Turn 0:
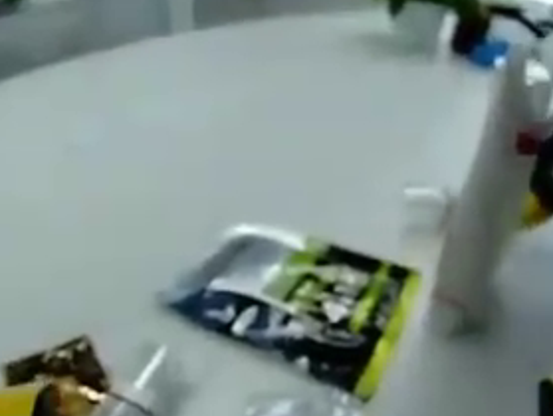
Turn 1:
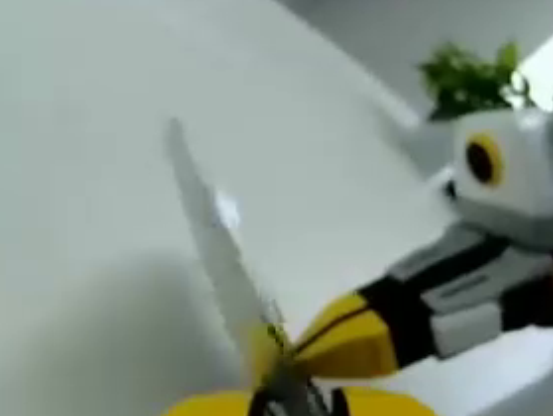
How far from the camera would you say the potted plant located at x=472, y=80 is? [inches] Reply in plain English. Somewhere near 34.2 inches.
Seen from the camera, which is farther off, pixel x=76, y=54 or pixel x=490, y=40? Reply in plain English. Pixel x=490, y=40 is further away.
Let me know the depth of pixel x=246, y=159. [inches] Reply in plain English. Estimated at 13.2 inches.
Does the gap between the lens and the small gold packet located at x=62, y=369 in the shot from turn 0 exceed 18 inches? No.
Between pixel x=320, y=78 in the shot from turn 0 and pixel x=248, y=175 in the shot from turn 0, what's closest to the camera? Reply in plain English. Pixel x=248, y=175 in the shot from turn 0 is in front.
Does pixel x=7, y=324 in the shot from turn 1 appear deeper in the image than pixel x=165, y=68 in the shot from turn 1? No.
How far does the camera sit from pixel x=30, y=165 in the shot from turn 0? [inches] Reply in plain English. Approximately 18.0 inches.
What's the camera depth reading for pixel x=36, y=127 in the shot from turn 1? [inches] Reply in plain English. Maybe 7.6 inches.
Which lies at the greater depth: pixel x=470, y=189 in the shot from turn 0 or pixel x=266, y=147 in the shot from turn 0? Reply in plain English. Pixel x=266, y=147 in the shot from turn 0 is more distant.
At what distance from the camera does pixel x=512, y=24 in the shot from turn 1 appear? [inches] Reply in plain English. Somewhere near 78.7 inches.
